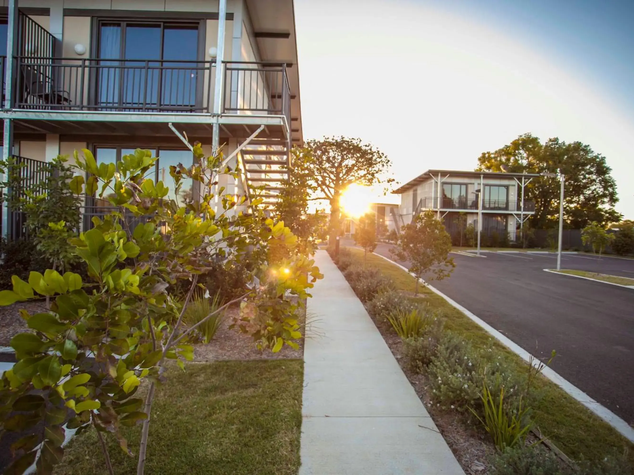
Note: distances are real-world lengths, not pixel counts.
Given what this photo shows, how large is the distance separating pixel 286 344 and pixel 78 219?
4399 mm

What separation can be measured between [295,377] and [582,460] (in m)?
2.85

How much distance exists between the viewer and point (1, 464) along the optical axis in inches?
122

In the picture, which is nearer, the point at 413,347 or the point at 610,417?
the point at 610,417

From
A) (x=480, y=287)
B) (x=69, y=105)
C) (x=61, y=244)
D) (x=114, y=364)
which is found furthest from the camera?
(x=480, y=287)

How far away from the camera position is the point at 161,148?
10.5 m

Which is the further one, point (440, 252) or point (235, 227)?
point (440, 252)

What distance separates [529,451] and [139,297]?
2.64 meters

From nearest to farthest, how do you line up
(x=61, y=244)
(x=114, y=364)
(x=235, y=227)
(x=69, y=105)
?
(x=114, y=364) < (x=235, y=227) < (x=61, y=244) < (x=69, y=105)

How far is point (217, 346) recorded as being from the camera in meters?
5.75

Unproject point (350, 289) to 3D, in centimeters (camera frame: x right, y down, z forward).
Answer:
(92, 141, 1072)

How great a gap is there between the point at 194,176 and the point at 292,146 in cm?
2207

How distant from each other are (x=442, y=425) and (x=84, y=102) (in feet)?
34.8

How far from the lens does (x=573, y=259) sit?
26.8m

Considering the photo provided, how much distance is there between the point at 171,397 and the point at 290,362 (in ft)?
5.17

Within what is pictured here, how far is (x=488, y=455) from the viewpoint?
2.89 m

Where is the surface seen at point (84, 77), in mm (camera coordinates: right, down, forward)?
(-5303, -3641, 9184)

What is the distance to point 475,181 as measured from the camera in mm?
42285

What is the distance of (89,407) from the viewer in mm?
1186

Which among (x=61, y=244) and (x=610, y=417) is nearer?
(x=610, y=417)

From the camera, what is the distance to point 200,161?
277cm

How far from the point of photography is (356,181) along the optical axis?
81.1ft

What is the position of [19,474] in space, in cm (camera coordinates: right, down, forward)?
(-94, 75, 128)
